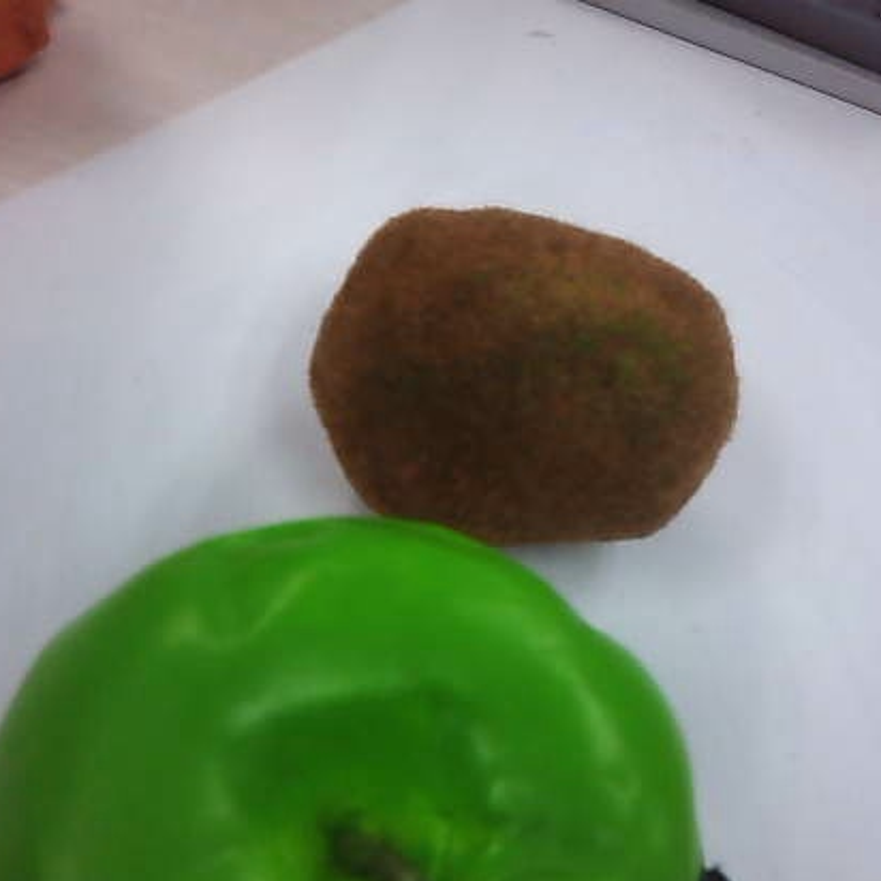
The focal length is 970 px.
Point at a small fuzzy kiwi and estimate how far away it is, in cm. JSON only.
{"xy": [527, 379], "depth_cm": 14.2}
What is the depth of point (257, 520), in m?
0.178
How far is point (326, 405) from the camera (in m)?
0.160
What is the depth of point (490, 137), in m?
0.245
